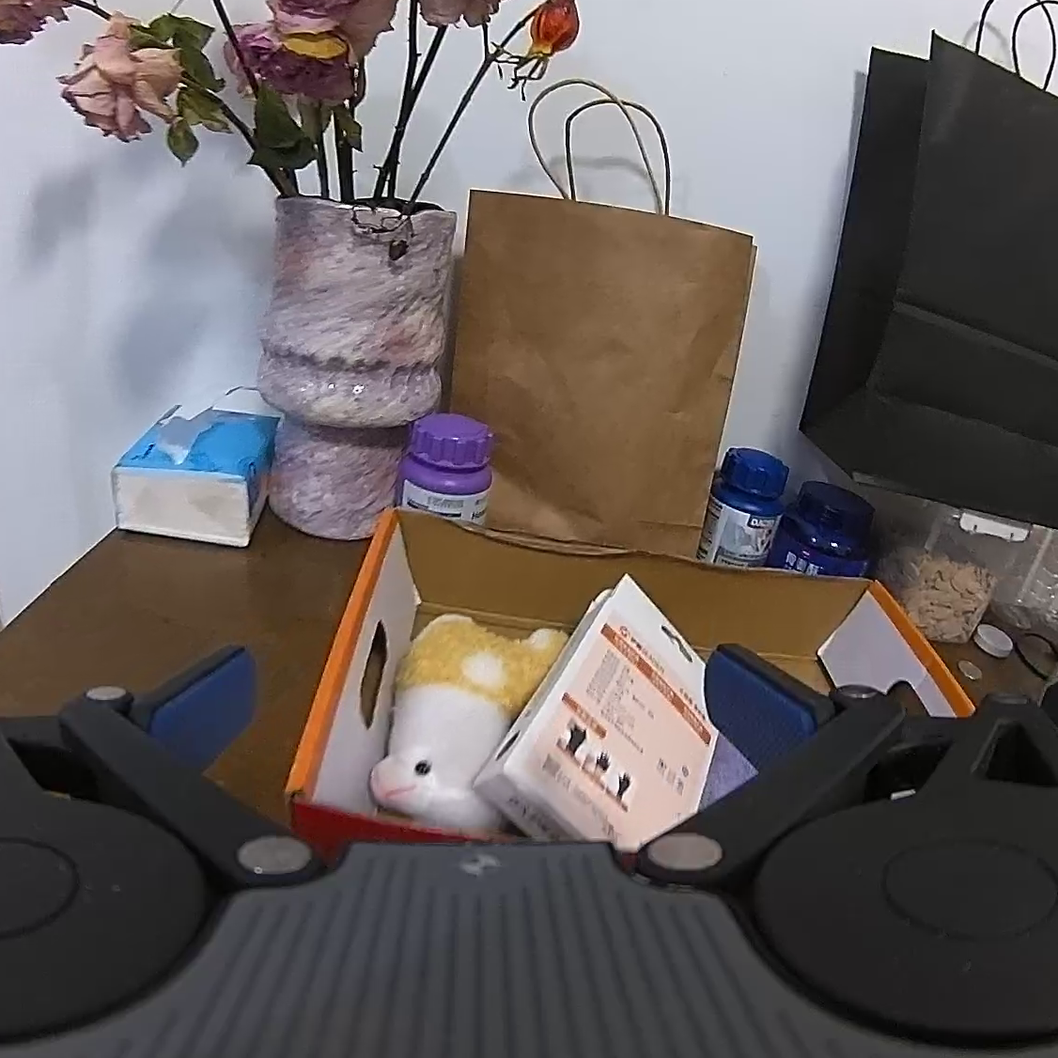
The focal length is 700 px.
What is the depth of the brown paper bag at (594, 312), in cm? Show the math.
Real size ≈ 20.8 cm
Opposite edges: (458, 295), (741, 332)
Size in pixels = √((741 - 458)² + (332 - 295)²) = 285 px
Depth = focal length · real size / size in pixels = 700 · 20.8 / 285 = 51.1 cm
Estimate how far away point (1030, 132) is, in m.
0.34
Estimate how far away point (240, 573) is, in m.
0.45
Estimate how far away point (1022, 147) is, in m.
0.35
